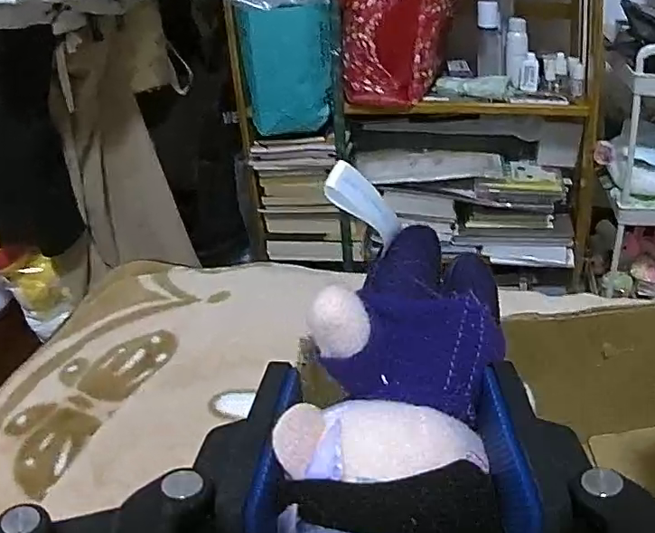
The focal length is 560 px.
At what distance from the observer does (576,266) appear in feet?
3.47

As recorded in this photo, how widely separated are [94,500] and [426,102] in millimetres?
868

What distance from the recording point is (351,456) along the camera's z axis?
8.9 centimetres

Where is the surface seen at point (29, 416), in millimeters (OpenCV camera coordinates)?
(-255, 128, 412)

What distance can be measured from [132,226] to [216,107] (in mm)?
307

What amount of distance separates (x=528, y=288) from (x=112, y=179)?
893mm

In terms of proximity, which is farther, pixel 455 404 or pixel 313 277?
pixel 313 277

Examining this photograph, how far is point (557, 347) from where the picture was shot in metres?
0.28

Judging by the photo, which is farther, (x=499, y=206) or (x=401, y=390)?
(x=499, y=206)

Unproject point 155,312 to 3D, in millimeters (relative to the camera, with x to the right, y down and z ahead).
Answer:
(-169, 46, 529)

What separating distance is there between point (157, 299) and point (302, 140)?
56.6 cm

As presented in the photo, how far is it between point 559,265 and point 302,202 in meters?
0.54

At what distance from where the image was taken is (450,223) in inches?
43.55

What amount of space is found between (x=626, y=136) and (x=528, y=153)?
25.0 cm

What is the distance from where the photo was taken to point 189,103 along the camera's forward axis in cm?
112.6

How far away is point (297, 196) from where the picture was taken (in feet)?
3.60

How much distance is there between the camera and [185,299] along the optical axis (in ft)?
1.79

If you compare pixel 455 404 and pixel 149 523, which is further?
pixel 455 404

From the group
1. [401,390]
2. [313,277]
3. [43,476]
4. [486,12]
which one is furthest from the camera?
[486,12]

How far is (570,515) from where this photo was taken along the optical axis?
0.226ft

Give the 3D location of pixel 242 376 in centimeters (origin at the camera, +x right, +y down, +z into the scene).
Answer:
(-6.7, 8.5, 42.5)

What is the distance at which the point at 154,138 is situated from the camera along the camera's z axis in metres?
1.10

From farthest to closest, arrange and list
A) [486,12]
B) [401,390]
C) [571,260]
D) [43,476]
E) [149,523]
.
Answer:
[571,260]
[486,12]
[43,476]
[401,390]
[149,523]
